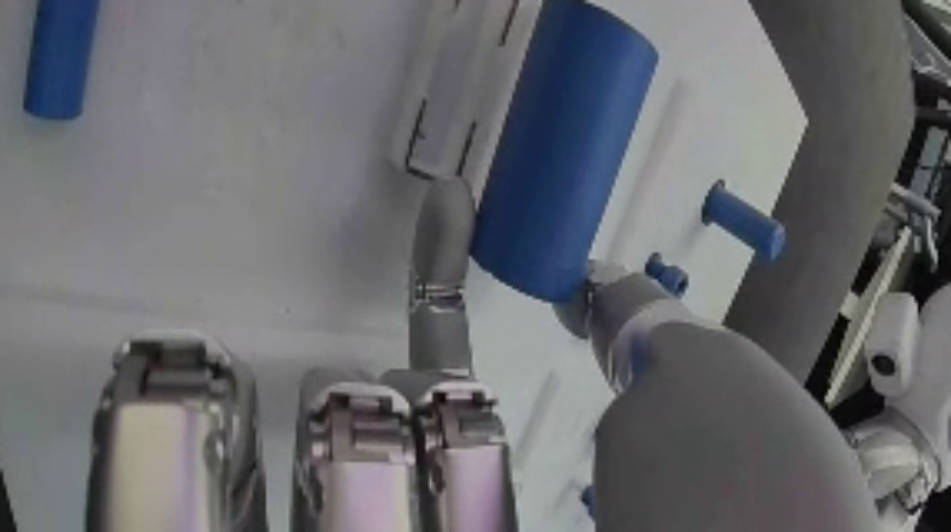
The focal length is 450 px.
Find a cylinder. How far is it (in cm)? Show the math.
Position in the image: (563, 141)
Edge pixels: (503, 130), (620, 169)
Size in pixels = √((620 - 503)² + (169 - 130)²) = 123 px
Real size ≈ 3.1 cm
Depth = focal length × real size / size in pixels = 450 × 3.1 / 123 = 11.3 cm
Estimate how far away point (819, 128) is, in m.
0.298
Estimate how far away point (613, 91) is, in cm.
10.4
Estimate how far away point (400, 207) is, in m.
0.137
